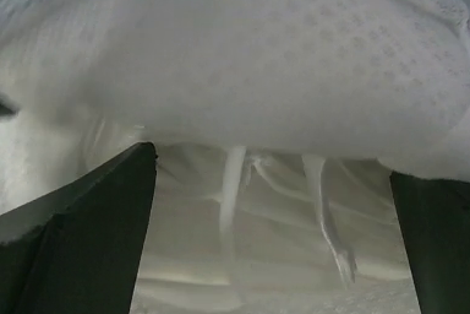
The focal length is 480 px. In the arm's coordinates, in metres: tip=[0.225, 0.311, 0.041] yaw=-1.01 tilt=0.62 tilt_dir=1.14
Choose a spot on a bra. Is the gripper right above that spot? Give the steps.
Bra: at (235, 216)
Where the gripper would land: (270, 154)
Offset right in the image: about -0.005 m
Offset up in the image: about -0.014 m
Image right, in the arm's axes = (cos(yaw), sin(yaw)) = (cos(-1.01), sin(-1.01)) = (0.532, -0.847)
Image up, in the arm's axes = (-sin(yaw), cos(yaw)) = (0.847, 0.532)
Move = offset right * image right + offset up * image up = -0.005 * (0.532, -0.847) + (-0.014) * (0.847, 0.532) = (-0.015, -0.003) m
Target = tip + move = (0.225, 0.311) + (-0.015, -0.003) = (0.210, 0.308) m
Distance to move = sqrt((-0.015)^2 + (-0.003)^2) = 0.015 m
Lined up (within 0.02 m)? 0.015 < 0.02, so yes
